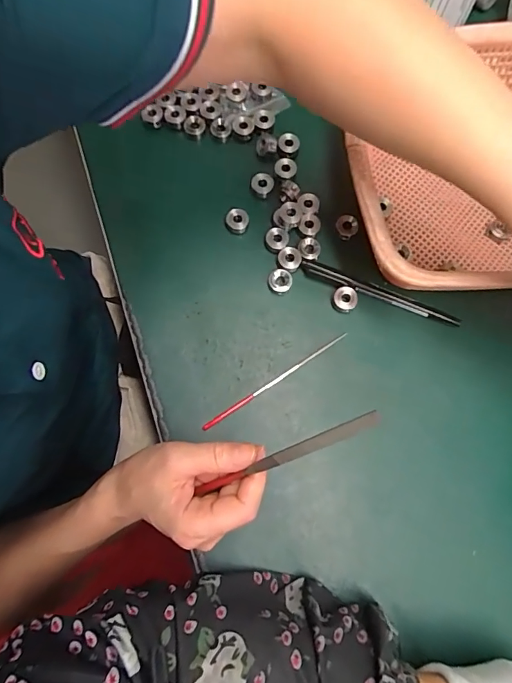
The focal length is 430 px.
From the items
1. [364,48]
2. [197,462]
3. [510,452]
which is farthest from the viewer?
[510,452]

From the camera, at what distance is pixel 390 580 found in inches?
12.36

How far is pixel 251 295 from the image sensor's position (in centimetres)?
36.8

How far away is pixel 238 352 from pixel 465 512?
0.695 feet

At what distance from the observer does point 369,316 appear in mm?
362

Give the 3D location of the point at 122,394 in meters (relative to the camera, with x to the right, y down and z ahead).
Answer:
(-0.163, 0.064, 0.527)

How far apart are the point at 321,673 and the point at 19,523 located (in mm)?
250

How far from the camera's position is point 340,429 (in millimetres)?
225

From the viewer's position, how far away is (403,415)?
0.348 meters

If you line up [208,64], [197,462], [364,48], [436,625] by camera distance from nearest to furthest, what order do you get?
[364,48] → [208,64] → [197,462] → [436,625]

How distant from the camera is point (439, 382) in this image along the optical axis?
355mm

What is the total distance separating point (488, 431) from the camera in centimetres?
34.7

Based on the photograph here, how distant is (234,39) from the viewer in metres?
0.215

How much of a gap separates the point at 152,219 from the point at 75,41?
0.627 feet

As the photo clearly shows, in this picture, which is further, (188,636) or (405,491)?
(405,491)

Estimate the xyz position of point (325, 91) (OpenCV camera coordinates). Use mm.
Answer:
(36, -130, 226)

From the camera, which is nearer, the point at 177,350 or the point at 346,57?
the point at 346,57

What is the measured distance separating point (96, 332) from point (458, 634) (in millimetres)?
413

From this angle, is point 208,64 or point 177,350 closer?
point 208,64

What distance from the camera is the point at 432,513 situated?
32.8cm

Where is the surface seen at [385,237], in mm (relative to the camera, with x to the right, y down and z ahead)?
(90, -73, 302)

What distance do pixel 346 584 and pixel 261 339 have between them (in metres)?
0.192

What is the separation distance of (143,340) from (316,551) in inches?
8.25
